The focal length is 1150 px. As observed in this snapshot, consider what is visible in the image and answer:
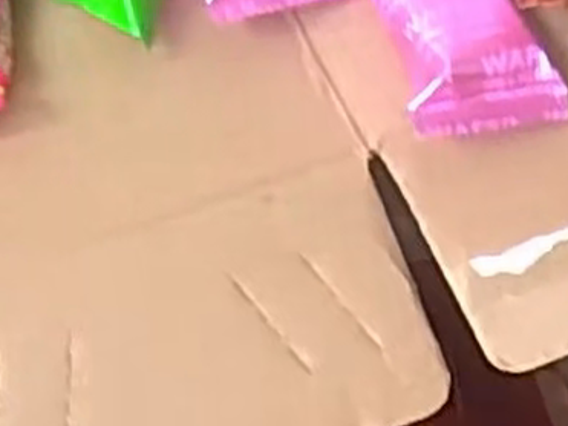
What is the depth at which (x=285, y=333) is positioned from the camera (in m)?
0.31

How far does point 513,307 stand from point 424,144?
52 millimetres

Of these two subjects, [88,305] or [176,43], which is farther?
[176,43]

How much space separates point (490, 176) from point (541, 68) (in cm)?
3.2

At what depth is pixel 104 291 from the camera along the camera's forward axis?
0.996ft

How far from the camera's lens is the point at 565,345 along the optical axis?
0.990ft

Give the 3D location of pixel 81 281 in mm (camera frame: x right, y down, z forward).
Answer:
(-54, 18, 304)

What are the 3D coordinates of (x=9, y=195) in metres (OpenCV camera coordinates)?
(-0.075, -0.005, 0.311)

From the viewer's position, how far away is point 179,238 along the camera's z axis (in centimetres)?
31.0

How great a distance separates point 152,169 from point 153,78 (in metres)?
0.03

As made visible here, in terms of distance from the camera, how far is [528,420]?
651 millimetres

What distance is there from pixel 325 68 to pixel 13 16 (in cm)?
9.3

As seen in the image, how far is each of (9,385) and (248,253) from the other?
7.2 cm

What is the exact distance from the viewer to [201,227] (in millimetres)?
312

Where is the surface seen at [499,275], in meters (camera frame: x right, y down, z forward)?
(0.057, 0.017, 0.309)

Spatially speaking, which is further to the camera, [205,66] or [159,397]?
[205,66]

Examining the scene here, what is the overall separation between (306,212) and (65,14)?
0.318 ft

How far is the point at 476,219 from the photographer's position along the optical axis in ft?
1.03

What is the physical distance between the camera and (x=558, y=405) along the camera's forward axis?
660 mm

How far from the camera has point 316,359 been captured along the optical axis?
0.31m
